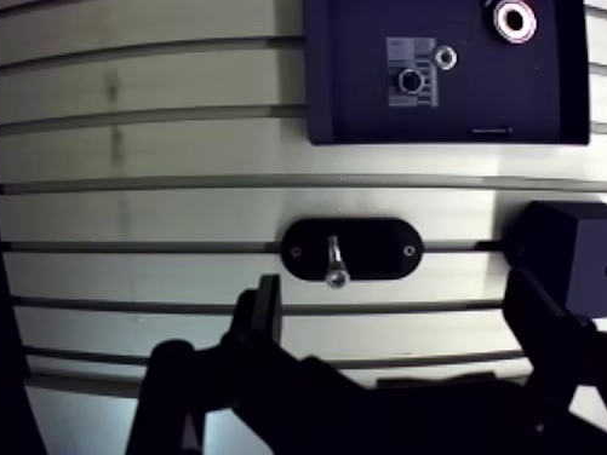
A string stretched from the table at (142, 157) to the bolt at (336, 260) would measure 16 cm.
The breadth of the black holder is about 5 cm.
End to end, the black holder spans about 11 cm.
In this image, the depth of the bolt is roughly 30 cm.
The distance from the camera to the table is 32 cm.
